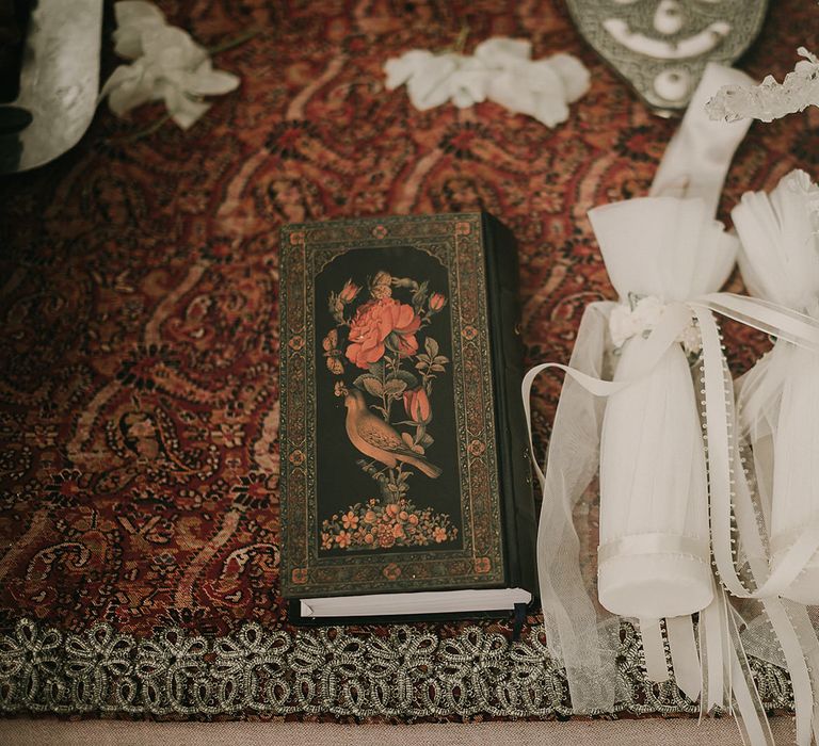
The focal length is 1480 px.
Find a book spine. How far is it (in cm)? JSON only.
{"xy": [509, 405], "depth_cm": 74.4}
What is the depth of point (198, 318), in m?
0.816
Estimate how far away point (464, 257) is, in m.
0.769
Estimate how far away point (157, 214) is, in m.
0.845
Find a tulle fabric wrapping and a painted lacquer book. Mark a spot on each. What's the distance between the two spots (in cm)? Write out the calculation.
Tulle fabric wrapping: at (656, 415), depth ≈ 71.9 cm
Painted lacquer book: at (402, 421), depth ≈ 73.6 cm
Gap in the image plane ≈ 12.3 cm
Depth gap = 73.6 - 71.9 = 1.7 cm
Total distance = sqrt(gap in the image plane^2 + depth gap^2) = sqrt(12.3^2 + 1.7^2) = 12.4 cm
